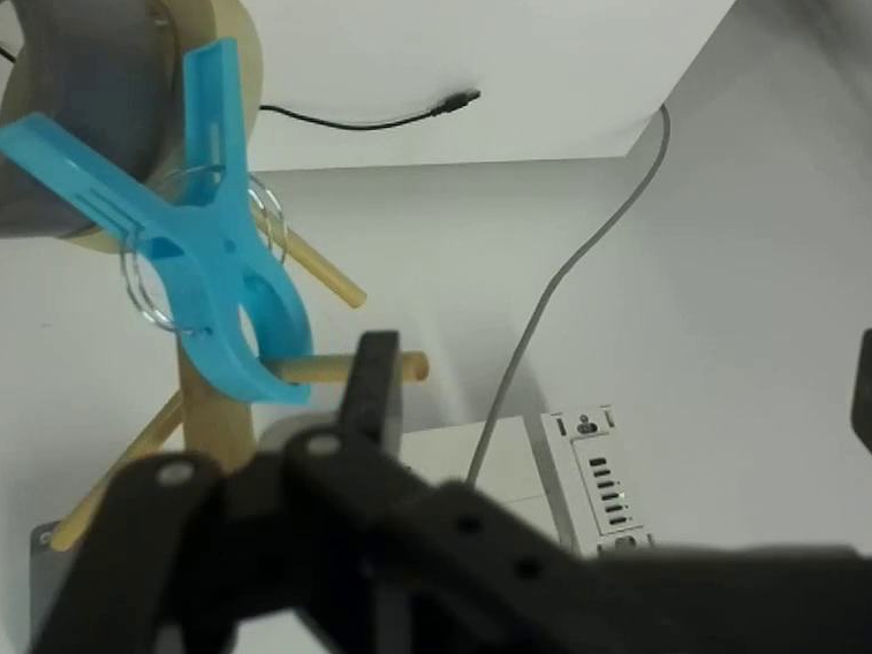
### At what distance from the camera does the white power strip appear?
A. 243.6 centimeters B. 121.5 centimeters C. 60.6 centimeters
C

